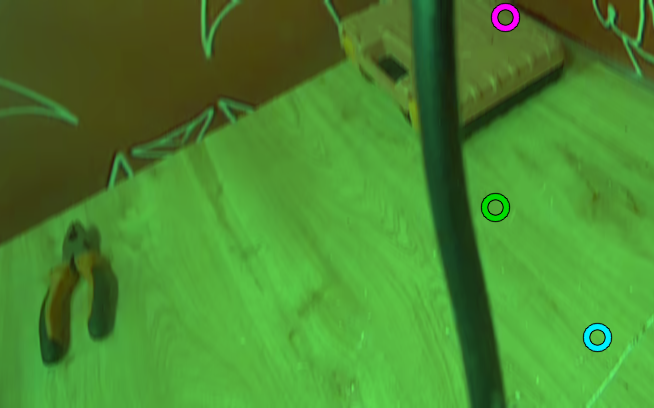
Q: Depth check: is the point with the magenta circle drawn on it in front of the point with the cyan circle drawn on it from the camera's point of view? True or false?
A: false
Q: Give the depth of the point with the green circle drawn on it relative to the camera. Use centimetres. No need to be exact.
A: The point with the green circle drawn on it sits about 54 cm away.
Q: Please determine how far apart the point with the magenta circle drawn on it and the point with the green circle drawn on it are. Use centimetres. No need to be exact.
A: It's about 25 cm.
